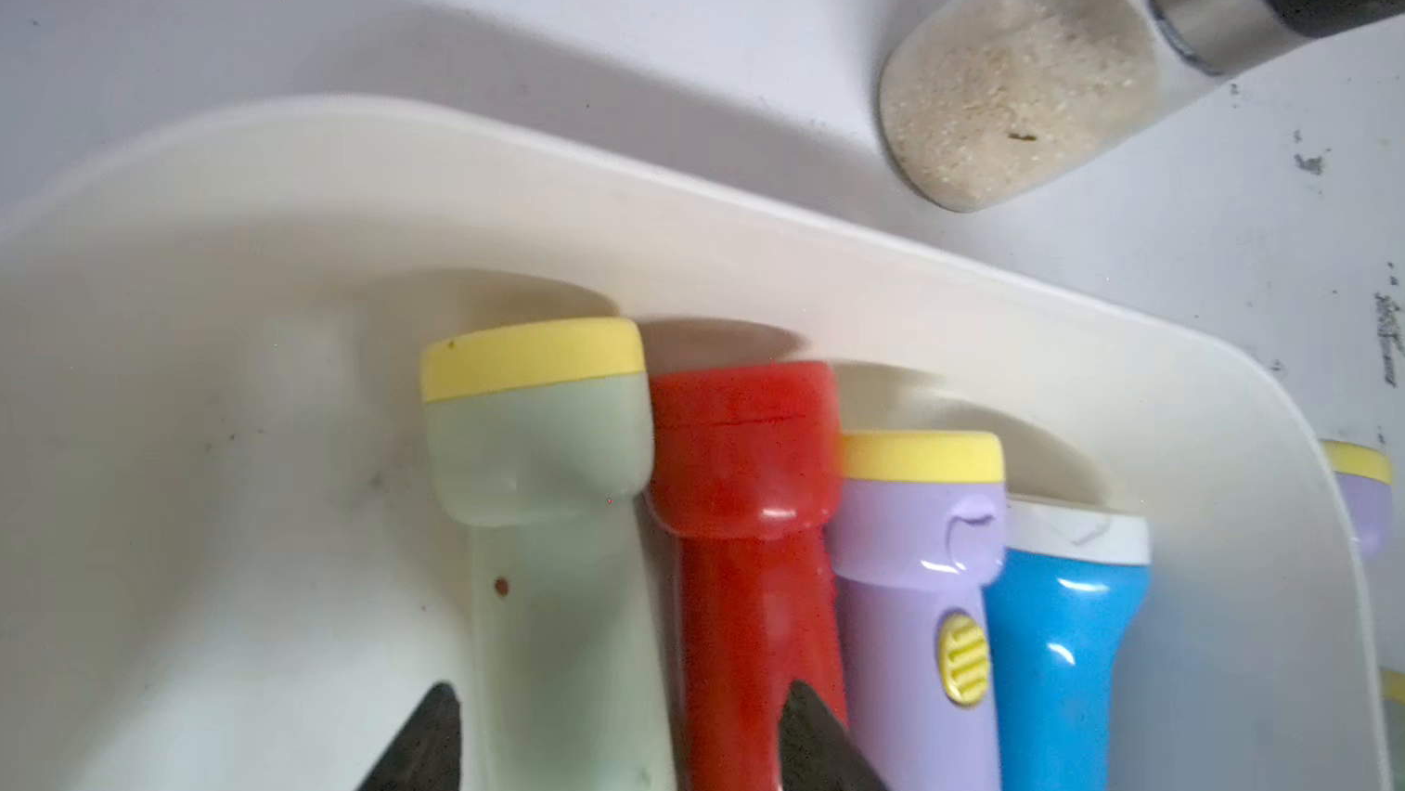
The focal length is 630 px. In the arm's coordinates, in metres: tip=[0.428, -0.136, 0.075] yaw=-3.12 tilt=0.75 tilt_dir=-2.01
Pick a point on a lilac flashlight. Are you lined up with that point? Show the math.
Lilac flashlight: at (916, 581)
Going straight down, the gripper lands at: (578, 675)
Gap right in the image ≈ 0.077 m
Gap up in the image ≈ 0.010 m
Image right, in the arm's axes = (cos(yaw), sin(yaw)) = (cos(-3.12), sin(-3.12)) = (-1.000, -0.022)
Image up, in the arm's axes = (-sin(yaw), cos(yaw)) = (0.022, -1.000)
Move = gap right * image right + gap up * image up = 0.077 * (-1.000, -0.022) + 0.010 * (0.022, -1.000) = (-0.077, -0.012) m
New position = tip + move = (0.428, -0.136) + (-0.077, -0.012) = (0.351, -0.148) m
Length of the move = sqrt((-0.077)^2 + (-0.012)^2) = 0.078 m
Lined up (within 0.02 m)? 0.078 >= 0.02, so no
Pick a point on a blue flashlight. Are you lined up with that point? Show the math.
Blue flashlight: at (1069, 659)
Going straight down, the gripper lands at: (578, 675)
Gap right in the image ≈ 0.127 m
Gap up in the image ≈ -0.010 m, after correcting for the viewing angle (in raw pixels, the point is above the landing spot)
Image right, in the arm's axes = (cos(yaw), sin(yaw)) = (cos(-3.12), sin(-3.12)) = (-1.000, -0.022)
Image up, in the arm's axes = (-sin(yaw), cos(yaw)) = (0.022, -1.000)
Move = gap right * image right + gap up * image up = 0.127 * (-1.000, -0.022) + (-0.010) * (0.022, -1.000) = (-0.127, 0.007) m
New position = tip + move = (0.428, -0.136) + (-0.127, 0.007) = (0.301, -0.129) m
Length of the move = sqrt((-0.127)^2 + 0.007^2) = 0.127 m
Lined up (within 0.02 m)? 0.127 >= 0.02, so no
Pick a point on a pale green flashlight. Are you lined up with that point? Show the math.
Pale green flashlight: at (548, 581)
Going straight down, the gripper lands at: (578, 675)
Gap right in the image ≈ -0.006 m
Gap up in the image ≈ 0.015 m
Image right, in the arm's axes = (cos(yaw), sin(yaw)) = (cos(-3.12), sin(-3.12)) = (-1.000, -0.022)
Image up, in the arm's axes = (-sin(yaw), cos(yaw)) = (0.022, -1.000)
Move = gap right * image right + gap up * image up = -0.006 * (-1.000, -0.022) + 0.015 * (0.022, -1.000) = (0.006, -0.015) m
New position = tip + move = (0.428, -0.136) + (0.006, -0.015) = (0.434, -0.151) m
Length of the move = sqrt(0.006^2 + (-0.015)^2) = 0.016 m
Lined up (within 0.02 m)? 0.016 < 0.02, so yes
